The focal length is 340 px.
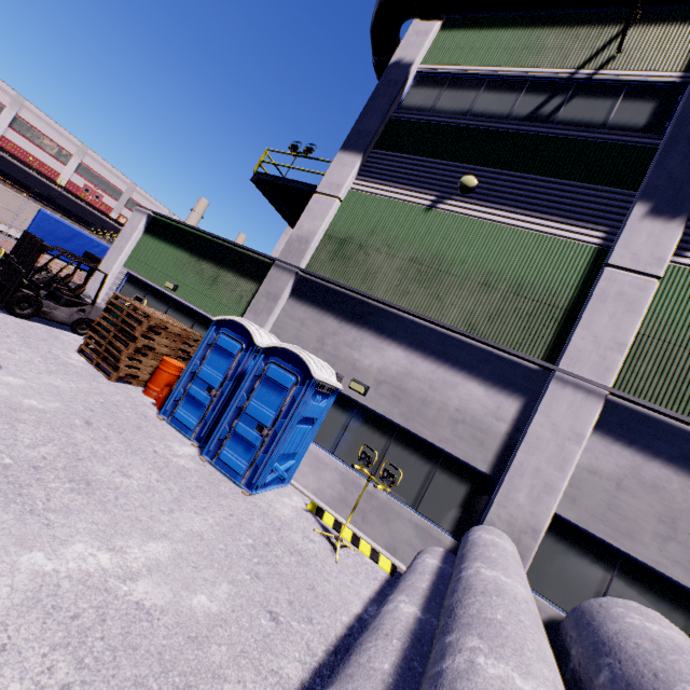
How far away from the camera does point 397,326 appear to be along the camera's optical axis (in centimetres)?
878

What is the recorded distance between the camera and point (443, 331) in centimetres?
831

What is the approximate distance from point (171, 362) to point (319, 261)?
4984 mm

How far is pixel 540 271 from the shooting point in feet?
25.9

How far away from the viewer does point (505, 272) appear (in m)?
8.18

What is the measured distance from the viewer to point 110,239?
2061 inches

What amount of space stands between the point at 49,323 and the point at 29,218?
81.1ft

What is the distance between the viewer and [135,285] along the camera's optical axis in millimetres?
13336

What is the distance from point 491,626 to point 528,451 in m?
4.77

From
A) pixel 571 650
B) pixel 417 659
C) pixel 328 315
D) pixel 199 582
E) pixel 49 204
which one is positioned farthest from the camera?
pixel 49 204

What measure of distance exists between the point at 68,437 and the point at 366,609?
5325mm

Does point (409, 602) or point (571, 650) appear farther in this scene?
point (571, 650)

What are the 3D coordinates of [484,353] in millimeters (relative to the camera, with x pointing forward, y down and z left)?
(7832, 184, -3170)

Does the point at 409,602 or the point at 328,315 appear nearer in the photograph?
the point at 409,602

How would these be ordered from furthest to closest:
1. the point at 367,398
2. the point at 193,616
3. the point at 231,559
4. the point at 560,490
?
the point at 367,398 > the point at 560,490 > the point at 231,559 > the point at 193,616

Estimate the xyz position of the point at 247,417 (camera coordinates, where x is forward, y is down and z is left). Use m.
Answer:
(7.15, 1.51, 2.02)

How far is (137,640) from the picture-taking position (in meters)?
3.03

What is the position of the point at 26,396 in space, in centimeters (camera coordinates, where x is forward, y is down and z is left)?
(598, 89, 553)

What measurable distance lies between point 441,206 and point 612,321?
4907 millimetres

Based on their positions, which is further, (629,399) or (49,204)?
(49,204)

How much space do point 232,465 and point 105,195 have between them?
66554 millimetres

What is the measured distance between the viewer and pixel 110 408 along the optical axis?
7.28 meters

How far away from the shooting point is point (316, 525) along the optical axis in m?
7.00
